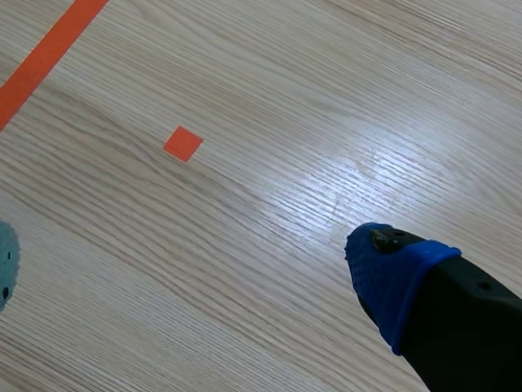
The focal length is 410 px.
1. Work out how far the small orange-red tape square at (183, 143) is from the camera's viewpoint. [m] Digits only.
0.275
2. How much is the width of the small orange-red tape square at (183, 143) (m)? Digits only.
0.019
